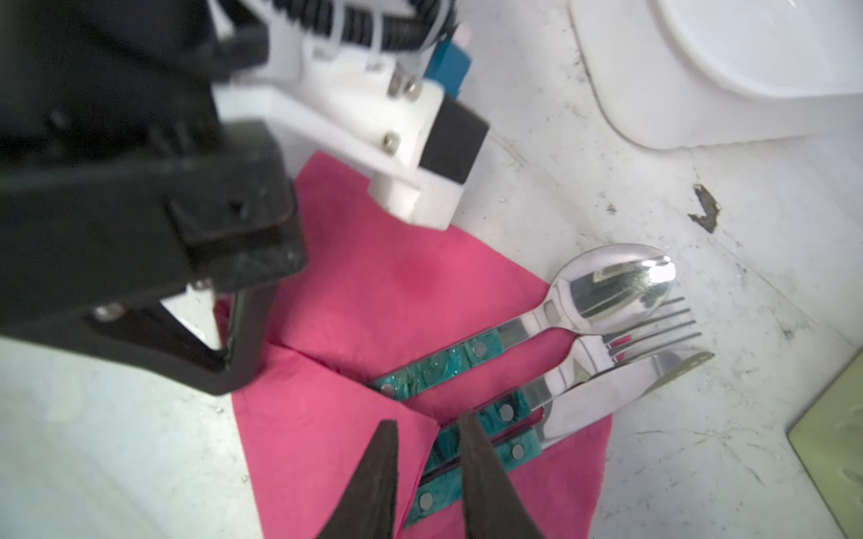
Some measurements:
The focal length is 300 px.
Answer left or right: which side of the utensils at pixel (576, 368) is the hand on in the photo? -> left
With the utensils at pixel (576, 368) as reference, answer right or left: where is the paper napkin at pixel (373, 280) in the image? -> left
Image question: is the utensils at pixel (576, 368) up or down from the paper napkin at pixel (373, 280)? -> down
Picture the gripper moving 33mm forward the way it points: would its fingertips end up past the paper napkin at pixel (373, 280)? True or false? -> false
